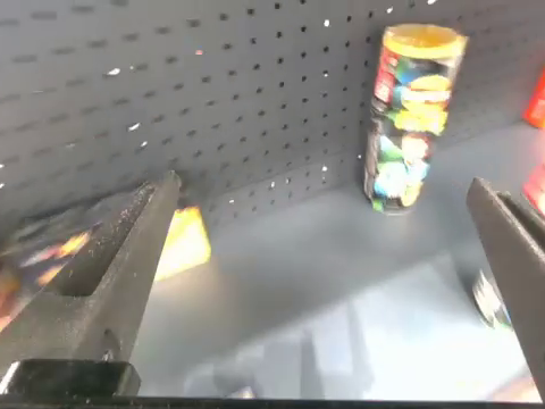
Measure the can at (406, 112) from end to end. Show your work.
Physical span ≈ 20.9 cm
Opposite edges: (382, 210), (428, 25)
Span in pixels = √((428 − 382)² + (210 − 25)²) = 191 px
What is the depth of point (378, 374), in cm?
31.9
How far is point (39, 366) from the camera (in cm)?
6.2
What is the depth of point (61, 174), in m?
0.324
